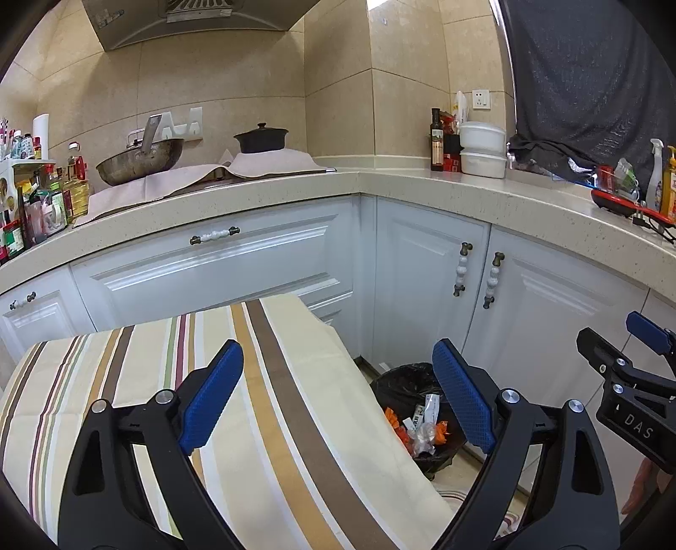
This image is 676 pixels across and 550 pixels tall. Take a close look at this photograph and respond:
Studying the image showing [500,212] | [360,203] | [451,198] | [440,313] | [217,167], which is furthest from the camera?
[360,203]

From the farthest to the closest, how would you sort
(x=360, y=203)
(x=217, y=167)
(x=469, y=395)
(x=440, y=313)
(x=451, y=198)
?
(x=360, y=203) → (x=440, y=313) → (x=217, y=167) → (x=451, y=198) → (x=469, y=395)

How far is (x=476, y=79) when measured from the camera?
736 mm

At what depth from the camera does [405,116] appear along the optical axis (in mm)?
796

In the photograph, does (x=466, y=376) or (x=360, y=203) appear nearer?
(x=466, y=376)

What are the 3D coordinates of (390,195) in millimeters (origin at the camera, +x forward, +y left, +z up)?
(610, -124, 189)

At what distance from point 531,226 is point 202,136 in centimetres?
114.0

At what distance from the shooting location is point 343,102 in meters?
0.832

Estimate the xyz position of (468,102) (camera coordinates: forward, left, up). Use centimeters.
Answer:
(81.6, -54.1, 71.3)

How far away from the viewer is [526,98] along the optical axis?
0.664 meters

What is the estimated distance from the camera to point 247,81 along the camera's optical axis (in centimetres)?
87.0

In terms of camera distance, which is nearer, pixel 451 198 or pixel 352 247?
pixel 451 198

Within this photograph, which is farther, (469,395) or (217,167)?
(217,167)

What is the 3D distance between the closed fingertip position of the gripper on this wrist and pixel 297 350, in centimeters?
25.8

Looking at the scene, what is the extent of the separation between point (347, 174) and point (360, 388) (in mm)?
540

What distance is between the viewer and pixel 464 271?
475mm

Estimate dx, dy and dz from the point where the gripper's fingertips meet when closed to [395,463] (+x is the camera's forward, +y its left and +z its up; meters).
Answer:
(0.072, -0.056, -0.153)

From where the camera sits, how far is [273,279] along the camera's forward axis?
26.59 inches

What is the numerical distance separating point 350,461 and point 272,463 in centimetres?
7.9

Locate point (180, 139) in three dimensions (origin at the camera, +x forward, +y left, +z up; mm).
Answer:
(616, 487, 410)

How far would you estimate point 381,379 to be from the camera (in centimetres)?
59.3

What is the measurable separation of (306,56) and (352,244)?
38.73 inches

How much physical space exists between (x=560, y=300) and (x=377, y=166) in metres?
0.662

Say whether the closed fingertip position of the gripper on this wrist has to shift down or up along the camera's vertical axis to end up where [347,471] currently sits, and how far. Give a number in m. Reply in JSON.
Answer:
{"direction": "down", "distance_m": 0.156}

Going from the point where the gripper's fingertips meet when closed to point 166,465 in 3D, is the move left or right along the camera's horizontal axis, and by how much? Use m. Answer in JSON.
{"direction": "left", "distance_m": 0.044}

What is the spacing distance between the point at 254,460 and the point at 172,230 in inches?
19.01

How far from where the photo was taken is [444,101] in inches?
34.30
